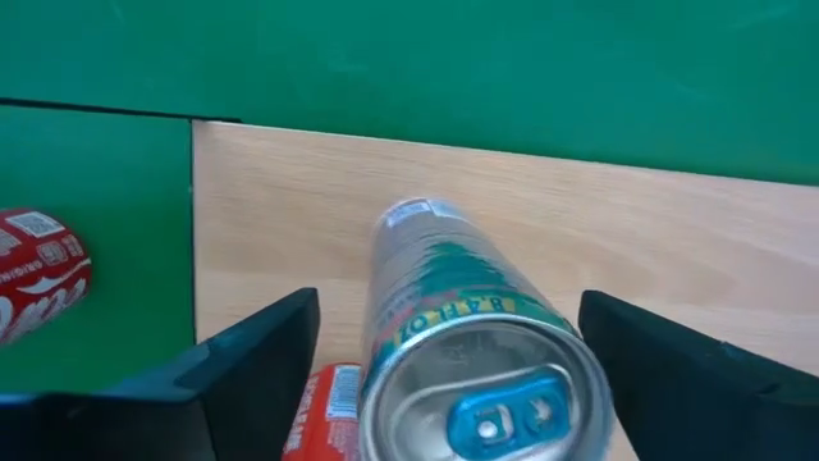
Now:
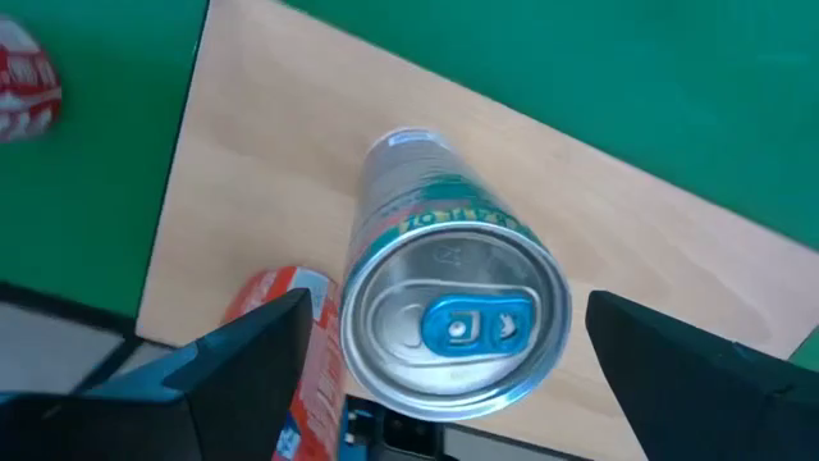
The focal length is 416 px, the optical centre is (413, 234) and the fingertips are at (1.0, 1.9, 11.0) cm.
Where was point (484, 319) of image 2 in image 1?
[513, 411]
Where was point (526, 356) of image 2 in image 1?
[576, 437]
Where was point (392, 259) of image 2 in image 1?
[396, 375]
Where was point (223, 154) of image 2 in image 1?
[240, 277]
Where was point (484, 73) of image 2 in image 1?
[465, 124]
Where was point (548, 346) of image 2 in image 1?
[595, 423]
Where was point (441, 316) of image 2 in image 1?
[466, 420]
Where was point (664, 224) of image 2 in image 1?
[702, 217]
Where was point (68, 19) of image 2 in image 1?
[82, 194]
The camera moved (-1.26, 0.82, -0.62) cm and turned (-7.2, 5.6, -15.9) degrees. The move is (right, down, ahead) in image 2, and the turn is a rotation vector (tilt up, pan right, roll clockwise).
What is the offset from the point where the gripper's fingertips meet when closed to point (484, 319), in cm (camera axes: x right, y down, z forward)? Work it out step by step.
Same point in image 1: (513, 411)
Lens distortion: small
Corrected for the turn = (513, 411) rotated by (7.2, -5.6, 15.9) degrees = (426, 365)
Shift in x = 426 - 484 = -58 px
Pixels from centre = 426 - 413 = 13 px
Depth = (focal length * move right - pixels from centre * move ahead) / shift = (416 * (-1.26) - 13 * (-0.62)) / (-58) = (-524.16 - (-8.06)) / (-58) = -516.1 / (-58) = 8.9 cm
Right of the camera = (x - centre x) * depth / focal length = (484 - 413) * 8.9 / 416 = 1.5 cm
Down from the camera = (y - centre y) * depth / focal length = (319 - 234) * 8.9 / 416 = 1.8 cm
From the fingertips = (right, down, depth) - fingertips = (1.5, 1.8, 8.9) - (1.0, 1.9, 11.0) = (0.5, -0.1, -2.1) cm
Would closing now pinch that exact spot? yes
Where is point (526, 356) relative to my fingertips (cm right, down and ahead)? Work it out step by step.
Same point in image 1: (576, 437)
Lens distortion: small
Corrected for the turn = (576, 437) rotated by (7.2, -5.6, 15.9) degrees = (474, 400)
Shift in x = 474 - 526 = -52 px
Pixels from centre = 474 - 413 = 61 px
Depth = (focal length * move right - pixels from centre * move ahead) / shift = (416 * (-1.26) - 61 * (-0.62)) / (-52) = (-524.16 - (-37.82)) / (-52) = -486.34 / (-52) = 9.4 cm
Right of the camera = (x - centre x) * depth / focal length = (526 - 413) * 9.4 / 416 = 2.6 cm
Down from the camera = (y - centre y) * depth / focal length = (356 - 234) * 9.4 / 416 = 2.8 cm
From the fingertips = (right, down, depth) - fingertips = (2.6, 2.8, 9.4) - (1.0, 1.9, 11.0) = (1.6, 0.9, -1.6) cm
Would closing now pinch that exact spot? yes
